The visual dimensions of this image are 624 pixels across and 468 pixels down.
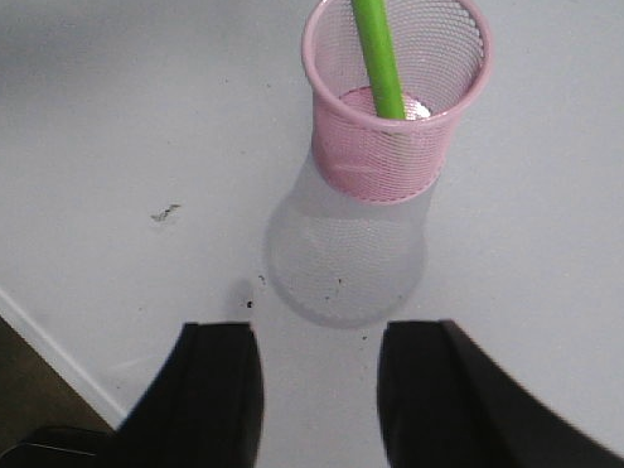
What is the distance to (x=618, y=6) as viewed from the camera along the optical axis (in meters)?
0.419

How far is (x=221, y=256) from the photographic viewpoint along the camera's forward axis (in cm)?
35.8

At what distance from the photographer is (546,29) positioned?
16.25 inches

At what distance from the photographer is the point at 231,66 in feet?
1.325

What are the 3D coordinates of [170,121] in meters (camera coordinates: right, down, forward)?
(-0.089, -0.071, 0.389)

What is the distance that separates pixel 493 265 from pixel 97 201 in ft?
0.770

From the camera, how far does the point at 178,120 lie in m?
0.390

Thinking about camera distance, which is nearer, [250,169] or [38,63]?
[250,169]

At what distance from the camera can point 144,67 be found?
404 mm

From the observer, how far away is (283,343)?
34.1 cm

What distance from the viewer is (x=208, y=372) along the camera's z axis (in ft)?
0.324

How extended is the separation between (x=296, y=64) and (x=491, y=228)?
0.162 meters

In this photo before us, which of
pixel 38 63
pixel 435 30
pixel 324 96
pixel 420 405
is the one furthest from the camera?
pixel 38 63

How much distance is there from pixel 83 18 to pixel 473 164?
0.909 feet

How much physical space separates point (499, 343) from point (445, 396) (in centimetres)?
26.4

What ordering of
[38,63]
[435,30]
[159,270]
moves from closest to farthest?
[435,30], [159,270], [38,63]

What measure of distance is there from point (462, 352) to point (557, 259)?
281 millimetres

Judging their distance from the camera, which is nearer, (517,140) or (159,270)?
(159,270)

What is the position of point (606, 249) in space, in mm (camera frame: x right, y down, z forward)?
(168, 8, 359)

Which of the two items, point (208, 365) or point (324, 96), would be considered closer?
point (208, 365)

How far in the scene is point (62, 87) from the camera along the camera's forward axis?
1.307 feet

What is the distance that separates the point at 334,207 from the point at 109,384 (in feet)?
0.517

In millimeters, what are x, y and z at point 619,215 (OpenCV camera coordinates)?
(179, -11, 367)
